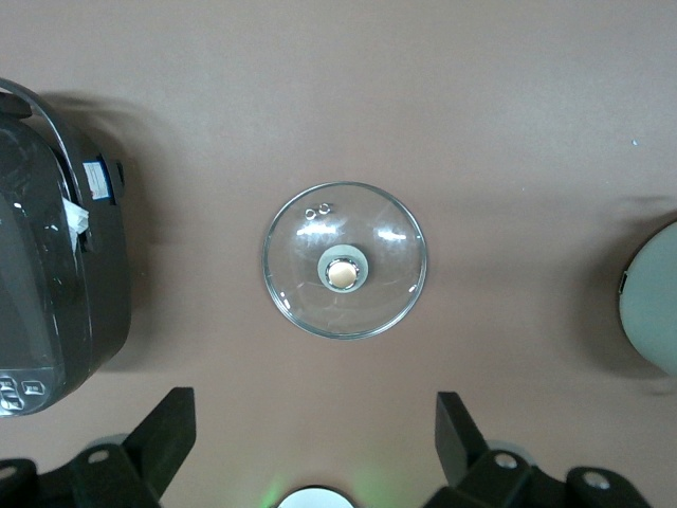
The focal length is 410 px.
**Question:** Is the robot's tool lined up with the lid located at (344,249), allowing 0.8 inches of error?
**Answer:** no

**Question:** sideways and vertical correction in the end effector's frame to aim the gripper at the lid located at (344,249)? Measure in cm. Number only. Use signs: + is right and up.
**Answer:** [1.3, 3.9]

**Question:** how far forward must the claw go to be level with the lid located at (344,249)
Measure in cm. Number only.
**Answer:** 41.2

